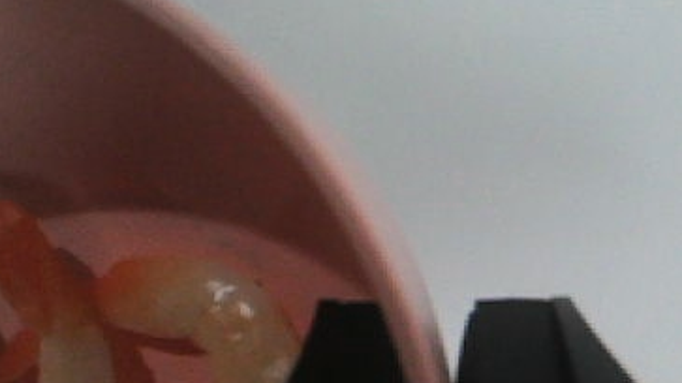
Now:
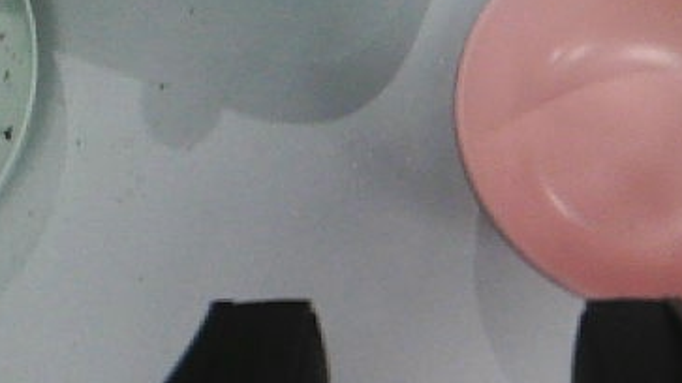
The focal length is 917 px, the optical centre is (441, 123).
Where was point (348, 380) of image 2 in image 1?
out of view
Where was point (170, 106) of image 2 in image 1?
out of view
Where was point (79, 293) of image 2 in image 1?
out of view
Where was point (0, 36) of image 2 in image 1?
out of view
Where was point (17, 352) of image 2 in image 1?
out of view
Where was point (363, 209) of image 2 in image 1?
out of view
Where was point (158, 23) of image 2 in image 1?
out of view
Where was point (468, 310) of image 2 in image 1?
out of view
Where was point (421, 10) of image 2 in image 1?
out of view
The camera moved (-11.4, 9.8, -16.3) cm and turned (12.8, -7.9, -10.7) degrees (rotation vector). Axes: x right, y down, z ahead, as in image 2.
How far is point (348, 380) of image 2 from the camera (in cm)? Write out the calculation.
Match in image 1: out of view, so can't triangulate
Depth ≈ 32.0 cm
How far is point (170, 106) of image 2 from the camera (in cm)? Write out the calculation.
Match in image 1: out of view, so can't triangulate
Depth ≈ 34.9 cm
